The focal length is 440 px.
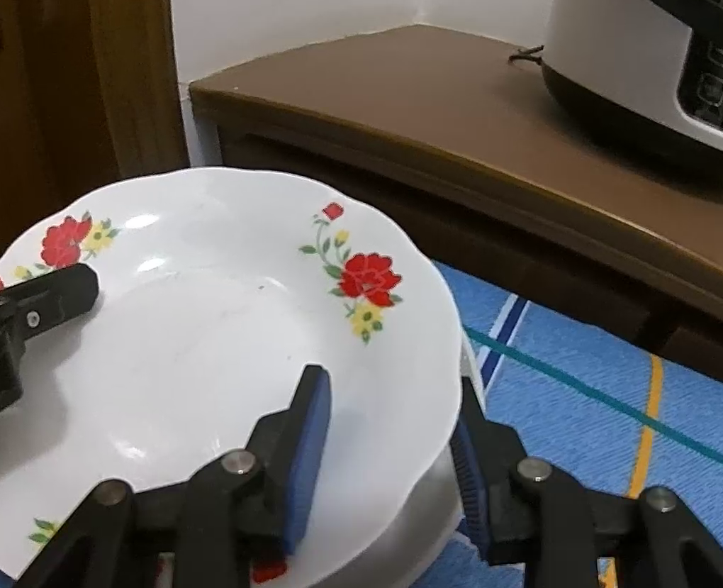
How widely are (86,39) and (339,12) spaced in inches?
11.24

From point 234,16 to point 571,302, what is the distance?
33.9 cm

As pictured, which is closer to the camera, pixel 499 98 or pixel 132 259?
pixel 132 259

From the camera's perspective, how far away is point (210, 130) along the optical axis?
1.117 feet

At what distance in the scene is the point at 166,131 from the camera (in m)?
0.30

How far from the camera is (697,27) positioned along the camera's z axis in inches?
5.76

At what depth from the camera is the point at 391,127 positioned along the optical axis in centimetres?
24.2

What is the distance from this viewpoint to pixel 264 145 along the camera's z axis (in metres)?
0.30

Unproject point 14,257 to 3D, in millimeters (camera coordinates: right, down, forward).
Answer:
(-141, -12, 134)

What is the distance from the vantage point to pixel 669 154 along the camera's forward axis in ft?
0.68

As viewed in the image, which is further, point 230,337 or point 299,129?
point 299,129

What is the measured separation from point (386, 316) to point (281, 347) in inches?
1.53

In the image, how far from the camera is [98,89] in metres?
0.24

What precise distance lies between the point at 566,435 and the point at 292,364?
0.358ft

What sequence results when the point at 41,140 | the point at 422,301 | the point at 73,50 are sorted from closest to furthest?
the point at 422,301 < the point at 73,50 < the point at 41,140

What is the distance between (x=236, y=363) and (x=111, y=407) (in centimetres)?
4.9

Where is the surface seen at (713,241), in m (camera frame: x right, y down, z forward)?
(0.192, -0.026, 0.179)

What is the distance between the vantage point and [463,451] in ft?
0.29

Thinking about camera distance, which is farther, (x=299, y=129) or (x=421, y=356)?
(x=299, y=129)

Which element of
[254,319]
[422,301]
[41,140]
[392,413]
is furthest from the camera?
[41,140]

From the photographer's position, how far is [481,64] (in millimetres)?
384

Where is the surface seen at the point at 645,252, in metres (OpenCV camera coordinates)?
(0.143, -0.020, 0.184)

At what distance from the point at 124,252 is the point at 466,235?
0.591 ft
